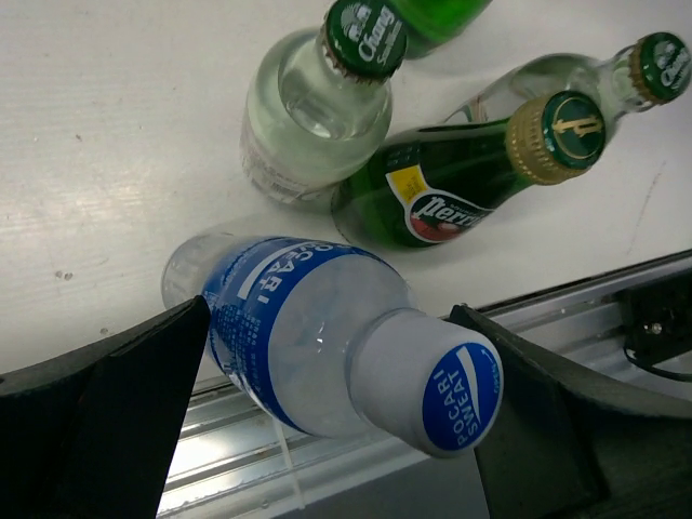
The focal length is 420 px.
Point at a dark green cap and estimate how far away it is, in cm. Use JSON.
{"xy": [363, 31], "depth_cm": 12.8}
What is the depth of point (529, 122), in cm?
13.0
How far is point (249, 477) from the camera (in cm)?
27.4
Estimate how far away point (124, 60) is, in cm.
26.1
